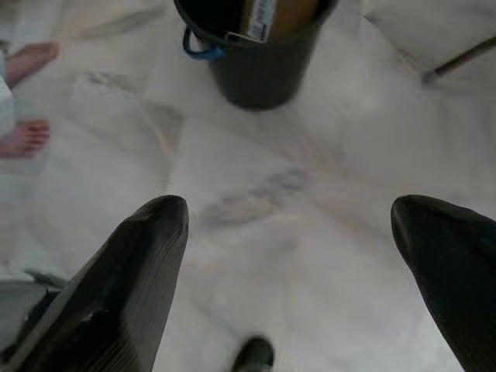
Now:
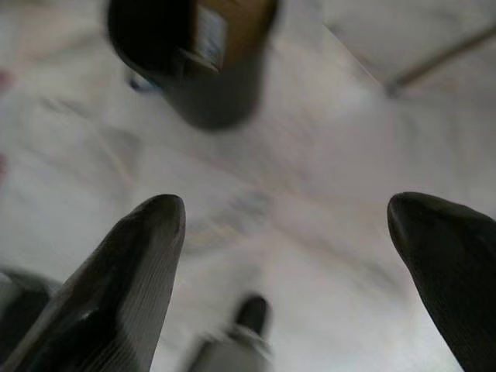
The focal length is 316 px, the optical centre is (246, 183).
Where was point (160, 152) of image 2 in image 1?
[200, 127]
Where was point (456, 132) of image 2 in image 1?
[489, 124]
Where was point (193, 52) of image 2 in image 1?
[242, 32]
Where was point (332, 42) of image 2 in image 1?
[371, 31]
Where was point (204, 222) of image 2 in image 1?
[242, 195]
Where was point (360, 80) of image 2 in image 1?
[398, 68]
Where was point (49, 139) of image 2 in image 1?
[92, 110]
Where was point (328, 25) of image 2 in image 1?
[368, 17]
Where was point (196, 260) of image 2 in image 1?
[233, 231]
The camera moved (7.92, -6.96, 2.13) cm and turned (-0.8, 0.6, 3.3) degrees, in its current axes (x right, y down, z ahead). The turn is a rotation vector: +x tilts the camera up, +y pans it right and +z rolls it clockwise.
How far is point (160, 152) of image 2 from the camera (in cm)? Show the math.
Same point in image 1: (200, 127)
Lens distortion: small
Corrected for the turn = (200, 127) rotated by (0.8, -0.6, -3.3) degrees = (193, 125)
Disparity in x = 193 - 160 = 33 px
Pixels from centre = 193 - 246 = -53 px
Depth = (focal length · move right - pixels from centre · move ahead) / disparity = (316 · 7.92 - (-53) · 2.13) / 33 = (2502.72 - (-112.89)) / 33 = 2615.61 / 33 = 79.3 cm
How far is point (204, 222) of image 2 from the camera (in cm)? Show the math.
Same point in image 1: (242, 195)
Lens distortion: small
Corrected for the turn = (242, 195) rotated by (0.8, -0.6, -3.3) degrees = (239, 191)
Disparity in x = 239 - 204 = 35 px
Pixels from centre = 239 - 246 = -7 px
Depth = (focal length · move right - pixels from centre · move ahead) / disparity = (316 · 7.92 - (-7) · 2.13) / 35 = (2502.72 - (-14.91)) / 35 = 2517.63 / 35 = 71.9 cm
